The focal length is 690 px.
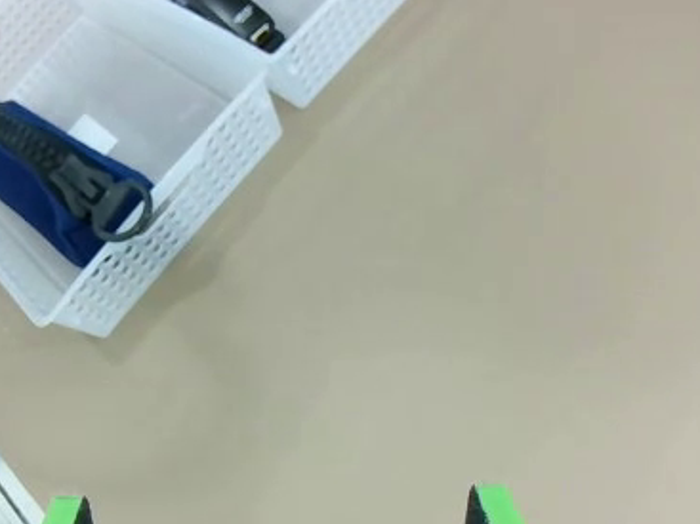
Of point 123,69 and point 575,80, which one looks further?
point 123,69

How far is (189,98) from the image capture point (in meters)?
0.515

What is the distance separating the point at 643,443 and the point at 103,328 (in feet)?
1.142

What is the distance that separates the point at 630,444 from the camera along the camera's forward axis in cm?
36.2

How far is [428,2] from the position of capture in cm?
50.2

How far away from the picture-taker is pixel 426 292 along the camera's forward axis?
42.1 cm

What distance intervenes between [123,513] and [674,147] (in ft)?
1.410

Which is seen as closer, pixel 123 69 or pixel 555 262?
pixel 555 262

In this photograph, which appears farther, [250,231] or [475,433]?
[250,231]

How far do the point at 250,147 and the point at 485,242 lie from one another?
167 mm

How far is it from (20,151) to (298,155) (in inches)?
7.45

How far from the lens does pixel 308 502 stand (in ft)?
1.272

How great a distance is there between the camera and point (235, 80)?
47.6cm

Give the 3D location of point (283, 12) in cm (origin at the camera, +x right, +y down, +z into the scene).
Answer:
(-4.9, -19.9, 52.7)

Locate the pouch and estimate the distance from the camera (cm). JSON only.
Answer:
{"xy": [33, 174], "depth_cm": 41.7}

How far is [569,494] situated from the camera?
0.359 meters

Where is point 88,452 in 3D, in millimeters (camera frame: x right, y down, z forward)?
(-173, 127, 428)

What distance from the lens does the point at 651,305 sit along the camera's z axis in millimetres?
388
